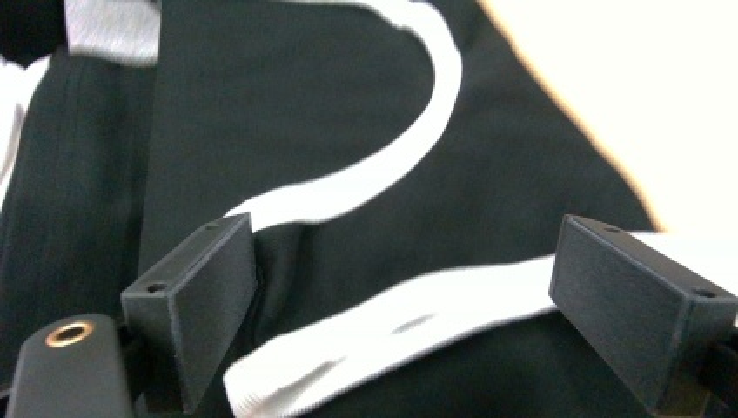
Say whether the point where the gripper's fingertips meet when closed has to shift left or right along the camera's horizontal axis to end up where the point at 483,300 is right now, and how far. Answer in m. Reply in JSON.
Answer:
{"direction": "right", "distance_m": 0.028}

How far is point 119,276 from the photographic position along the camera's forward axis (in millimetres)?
181

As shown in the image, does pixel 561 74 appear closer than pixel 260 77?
No

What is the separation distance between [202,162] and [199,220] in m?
0.027

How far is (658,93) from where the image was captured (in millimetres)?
209

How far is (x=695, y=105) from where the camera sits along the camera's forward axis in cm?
20.6

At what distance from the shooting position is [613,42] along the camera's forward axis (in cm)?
23.8

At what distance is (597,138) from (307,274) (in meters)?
0.153

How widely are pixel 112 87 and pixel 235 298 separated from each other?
239 mm

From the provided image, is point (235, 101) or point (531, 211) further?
point (235, 101)

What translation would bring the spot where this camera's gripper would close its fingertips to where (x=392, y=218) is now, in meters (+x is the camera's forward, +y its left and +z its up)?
(0.024, 0.000, 0.003)

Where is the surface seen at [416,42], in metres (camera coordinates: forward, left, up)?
(0.205, -0.026, 0.090)

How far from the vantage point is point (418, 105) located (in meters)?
0.175

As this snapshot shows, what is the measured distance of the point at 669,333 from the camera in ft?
0.207

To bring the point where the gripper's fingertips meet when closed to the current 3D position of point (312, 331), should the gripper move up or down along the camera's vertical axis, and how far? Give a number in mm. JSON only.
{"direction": "down", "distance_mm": 31}

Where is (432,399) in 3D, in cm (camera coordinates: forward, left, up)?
(11.0, -1.9, -5.6)

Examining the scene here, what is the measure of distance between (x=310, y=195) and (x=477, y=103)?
0.093m

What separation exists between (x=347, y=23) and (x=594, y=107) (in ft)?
0.460

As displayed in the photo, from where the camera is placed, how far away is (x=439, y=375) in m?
0.113

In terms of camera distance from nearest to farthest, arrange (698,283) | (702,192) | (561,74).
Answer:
(698,283) → (702,192) → (561,74)

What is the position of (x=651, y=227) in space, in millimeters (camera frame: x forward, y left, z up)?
(142, -107, -7)

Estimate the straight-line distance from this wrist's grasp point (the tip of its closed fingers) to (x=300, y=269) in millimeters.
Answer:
36

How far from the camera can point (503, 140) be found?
0.538 ft

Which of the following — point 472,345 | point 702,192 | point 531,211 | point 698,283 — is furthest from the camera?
point 702,192

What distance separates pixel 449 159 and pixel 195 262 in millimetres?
110

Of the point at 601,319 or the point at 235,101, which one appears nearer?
the point at 601,319

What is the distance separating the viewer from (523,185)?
150 mm
